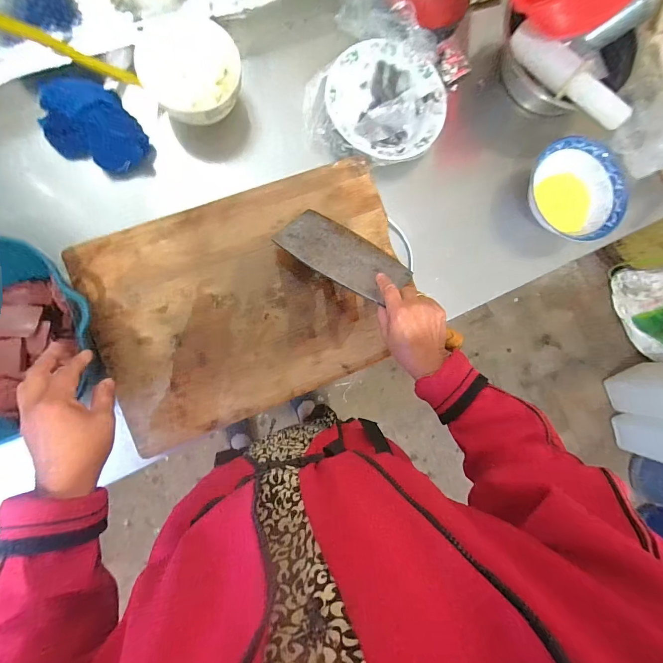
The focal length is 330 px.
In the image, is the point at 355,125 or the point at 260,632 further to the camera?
the point at 355,125

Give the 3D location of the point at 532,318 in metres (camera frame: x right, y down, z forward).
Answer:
(0.848, -0.054, 1.407)

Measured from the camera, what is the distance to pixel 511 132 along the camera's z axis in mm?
643

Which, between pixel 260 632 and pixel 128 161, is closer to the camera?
pixel 260 632

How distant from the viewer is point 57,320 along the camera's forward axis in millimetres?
473

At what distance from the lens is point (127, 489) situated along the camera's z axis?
47.10 inches

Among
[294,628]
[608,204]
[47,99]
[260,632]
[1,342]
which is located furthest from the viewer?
[608,204]

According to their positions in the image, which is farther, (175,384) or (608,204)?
(608,204)

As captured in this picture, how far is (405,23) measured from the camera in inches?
20.30

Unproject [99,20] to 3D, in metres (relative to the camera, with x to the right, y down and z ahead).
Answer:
(-0.339, -0.455, 0.487)

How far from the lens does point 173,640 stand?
198 millimetres

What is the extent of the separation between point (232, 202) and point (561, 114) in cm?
58.8

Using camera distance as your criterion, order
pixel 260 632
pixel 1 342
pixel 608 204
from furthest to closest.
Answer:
pixel 608 204 → pixel 1 342 → pixel 260 632

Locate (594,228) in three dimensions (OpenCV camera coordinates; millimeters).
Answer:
(447, -176, 567)

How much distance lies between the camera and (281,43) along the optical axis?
1.970 feet

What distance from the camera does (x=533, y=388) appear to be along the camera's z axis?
140.4cm

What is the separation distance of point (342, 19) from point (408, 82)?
0.535 feet

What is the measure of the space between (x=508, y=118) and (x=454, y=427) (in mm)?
604

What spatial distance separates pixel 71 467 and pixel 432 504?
319mm

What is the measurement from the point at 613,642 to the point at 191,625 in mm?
228

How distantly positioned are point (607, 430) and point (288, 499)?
169.8 cm

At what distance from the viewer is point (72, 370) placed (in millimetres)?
330

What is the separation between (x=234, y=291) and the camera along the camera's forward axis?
0.52 metres
